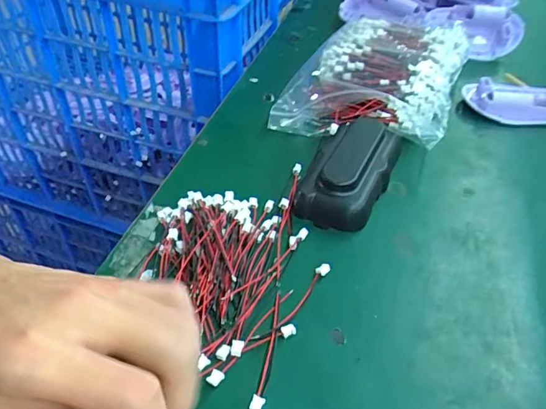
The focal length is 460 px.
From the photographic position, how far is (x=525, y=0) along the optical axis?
59.2 centimetres

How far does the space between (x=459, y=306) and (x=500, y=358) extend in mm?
34

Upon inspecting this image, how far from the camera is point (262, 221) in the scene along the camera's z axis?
29.9 centimetres

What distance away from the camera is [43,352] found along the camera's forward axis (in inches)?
6.43

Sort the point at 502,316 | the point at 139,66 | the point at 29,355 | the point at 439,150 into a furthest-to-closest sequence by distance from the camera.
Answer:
the point at 139,66 → the point at 439,150 → the point at 502,316 → the point at 29,355

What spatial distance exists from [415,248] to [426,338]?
0.062 meters

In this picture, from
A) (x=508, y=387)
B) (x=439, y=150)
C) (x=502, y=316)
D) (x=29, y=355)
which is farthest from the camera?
(x=439, y=150)

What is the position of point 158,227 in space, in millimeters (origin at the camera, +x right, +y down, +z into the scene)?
(-75, 15, 302)

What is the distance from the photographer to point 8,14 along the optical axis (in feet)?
1.710

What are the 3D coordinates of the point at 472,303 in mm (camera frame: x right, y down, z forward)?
(113, 56, 263)

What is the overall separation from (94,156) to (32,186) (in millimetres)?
186

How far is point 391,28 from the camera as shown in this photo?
0.420 m

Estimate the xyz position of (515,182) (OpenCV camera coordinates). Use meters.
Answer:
(0.174, -0.016, 0.333)

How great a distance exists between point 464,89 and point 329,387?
0.297 metres

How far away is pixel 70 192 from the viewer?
744mm

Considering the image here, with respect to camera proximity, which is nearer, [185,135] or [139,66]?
[139,66]

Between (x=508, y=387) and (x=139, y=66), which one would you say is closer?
(x=508, y=387)

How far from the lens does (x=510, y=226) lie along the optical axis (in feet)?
0.992

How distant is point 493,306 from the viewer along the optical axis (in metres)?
0.260

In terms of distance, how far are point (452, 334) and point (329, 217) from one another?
0.101 metres

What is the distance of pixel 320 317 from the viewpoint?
0.835 ft

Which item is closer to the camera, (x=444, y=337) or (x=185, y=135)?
(x=444, y=337)

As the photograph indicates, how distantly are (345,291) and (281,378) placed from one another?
0.064 m
